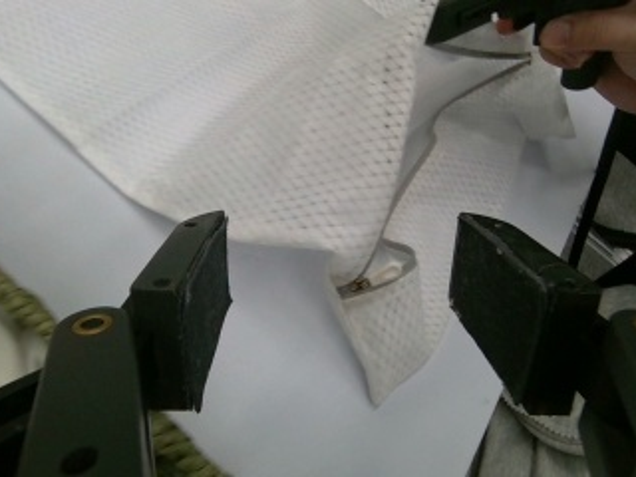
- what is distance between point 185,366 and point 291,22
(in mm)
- About 374 millimeters.
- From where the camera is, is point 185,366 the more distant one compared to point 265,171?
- No
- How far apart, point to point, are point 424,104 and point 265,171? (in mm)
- About 187 millimeters.
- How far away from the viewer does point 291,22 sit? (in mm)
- Its depth is about 382 millimeters.
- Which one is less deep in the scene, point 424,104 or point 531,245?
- Point 531,245 is in front.
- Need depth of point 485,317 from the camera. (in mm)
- 94 millimeters.
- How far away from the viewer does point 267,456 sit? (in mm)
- It's roughly 238 millimeters from the lens.
